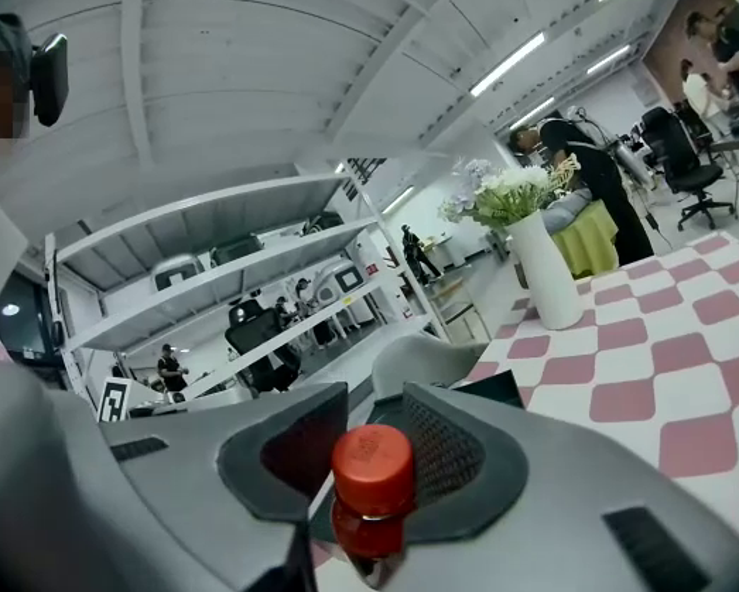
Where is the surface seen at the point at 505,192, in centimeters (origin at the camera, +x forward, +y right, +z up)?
(31.9, 24.5, 18.3)

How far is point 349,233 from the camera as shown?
1.62 m

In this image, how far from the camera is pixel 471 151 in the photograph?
12.191 feet

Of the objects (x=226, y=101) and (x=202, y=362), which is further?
(x=202, y=362)

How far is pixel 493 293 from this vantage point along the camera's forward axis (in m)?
2.89

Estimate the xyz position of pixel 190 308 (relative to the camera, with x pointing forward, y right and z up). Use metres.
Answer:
(1.159, -1.160, -0.100)

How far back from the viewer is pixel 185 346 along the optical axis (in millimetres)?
5219

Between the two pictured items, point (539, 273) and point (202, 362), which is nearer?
point (539, 273)

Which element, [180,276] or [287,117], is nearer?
[180,276]

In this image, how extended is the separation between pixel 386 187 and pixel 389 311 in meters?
3.79

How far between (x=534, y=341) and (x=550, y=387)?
0.14m

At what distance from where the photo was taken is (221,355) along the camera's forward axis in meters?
5.90

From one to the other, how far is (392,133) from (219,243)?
324.9 cm

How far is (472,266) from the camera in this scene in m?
4.57

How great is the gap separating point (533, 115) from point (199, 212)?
6.06 m

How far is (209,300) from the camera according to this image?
4.099 ft

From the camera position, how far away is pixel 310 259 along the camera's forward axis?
1.74 meters

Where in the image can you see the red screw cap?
(373, 475)
